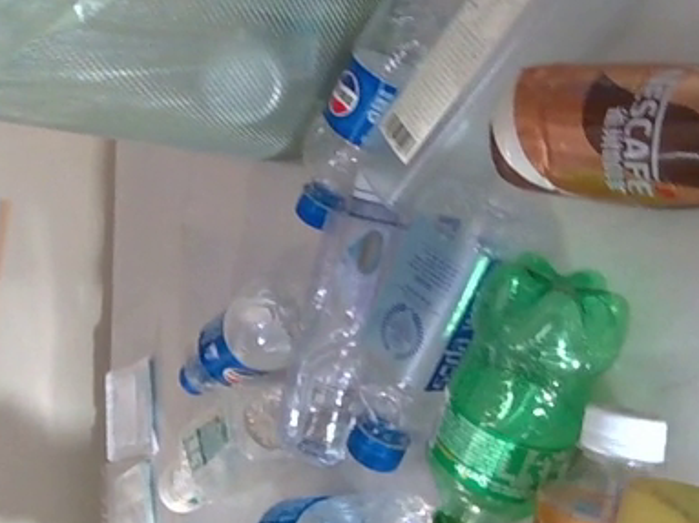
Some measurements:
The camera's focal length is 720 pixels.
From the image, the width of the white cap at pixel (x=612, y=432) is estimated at 18 mm.
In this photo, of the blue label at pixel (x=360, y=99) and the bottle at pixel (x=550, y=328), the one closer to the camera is the bottle.
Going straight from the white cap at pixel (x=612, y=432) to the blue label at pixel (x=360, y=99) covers 224 mm.
